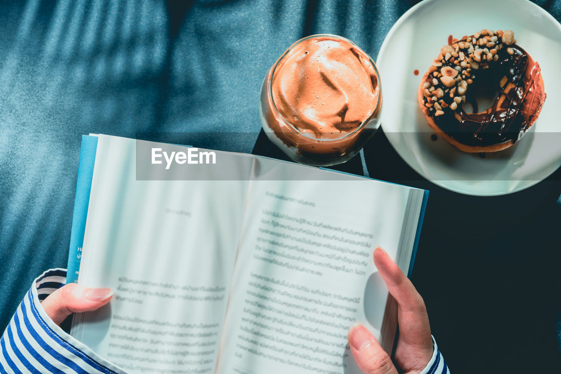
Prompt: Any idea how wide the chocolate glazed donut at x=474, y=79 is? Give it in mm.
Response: 90 mm

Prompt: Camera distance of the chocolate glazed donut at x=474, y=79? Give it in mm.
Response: 412 mm

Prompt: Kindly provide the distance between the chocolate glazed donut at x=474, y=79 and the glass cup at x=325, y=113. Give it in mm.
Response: 130 mm

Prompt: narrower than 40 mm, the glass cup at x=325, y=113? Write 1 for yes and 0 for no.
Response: 0

